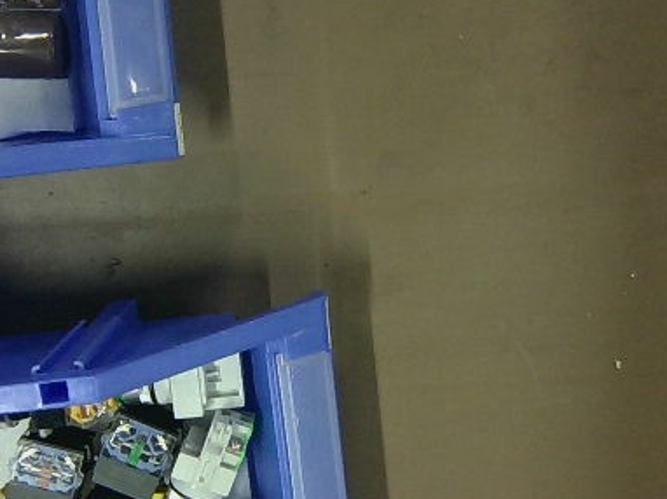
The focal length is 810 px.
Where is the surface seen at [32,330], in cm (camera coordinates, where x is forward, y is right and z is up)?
(44.2, -16.6, -4.5)

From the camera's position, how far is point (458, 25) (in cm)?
42.7

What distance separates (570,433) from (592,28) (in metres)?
0.23

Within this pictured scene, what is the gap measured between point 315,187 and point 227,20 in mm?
99

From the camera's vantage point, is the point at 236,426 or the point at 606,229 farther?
the point at 606,229

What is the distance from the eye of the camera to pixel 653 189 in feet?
1.47

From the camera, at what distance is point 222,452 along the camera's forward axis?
1.270 feet

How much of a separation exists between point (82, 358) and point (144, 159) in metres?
0.09

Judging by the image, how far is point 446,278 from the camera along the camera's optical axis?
0.45 meters

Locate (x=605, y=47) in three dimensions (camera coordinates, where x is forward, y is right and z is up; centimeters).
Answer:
(43.3, 14.4, 10.7)

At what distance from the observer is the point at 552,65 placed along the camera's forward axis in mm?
433

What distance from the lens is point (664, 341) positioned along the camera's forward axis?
462 mm

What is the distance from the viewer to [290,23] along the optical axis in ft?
1.38

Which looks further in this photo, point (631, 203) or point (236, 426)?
point (631, 203)

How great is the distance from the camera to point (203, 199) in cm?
43.5

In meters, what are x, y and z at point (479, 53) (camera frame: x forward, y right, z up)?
(0.430, 0.077, 0.104)

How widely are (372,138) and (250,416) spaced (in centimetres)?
15.9

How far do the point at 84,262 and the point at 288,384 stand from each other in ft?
0.46

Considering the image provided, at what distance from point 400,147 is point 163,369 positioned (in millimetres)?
184

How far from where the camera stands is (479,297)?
452 mm
